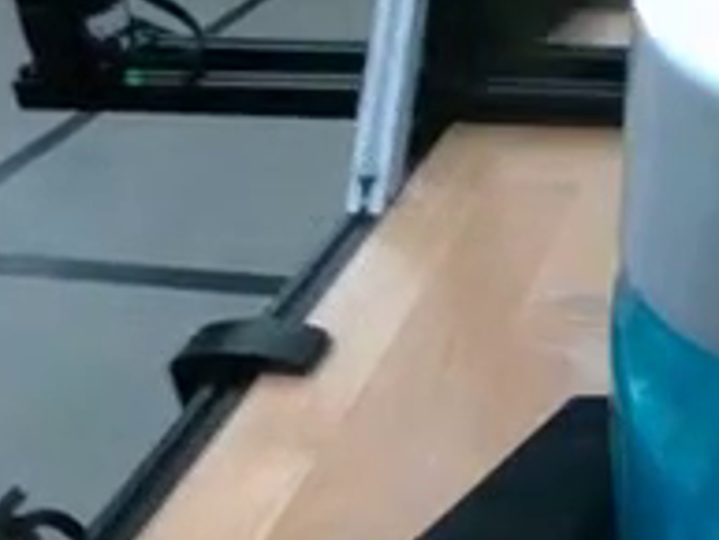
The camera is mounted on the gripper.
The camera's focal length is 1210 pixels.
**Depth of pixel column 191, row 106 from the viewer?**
75.3 cm

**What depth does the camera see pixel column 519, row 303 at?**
51.2 cm

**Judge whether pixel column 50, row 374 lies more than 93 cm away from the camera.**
yes

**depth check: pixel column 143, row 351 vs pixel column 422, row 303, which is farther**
pixel column 143, row 351

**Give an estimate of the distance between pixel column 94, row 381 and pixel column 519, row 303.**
162.9 cm

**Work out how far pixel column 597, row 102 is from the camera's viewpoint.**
64.6 cm

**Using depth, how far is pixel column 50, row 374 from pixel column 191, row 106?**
143.2 cm

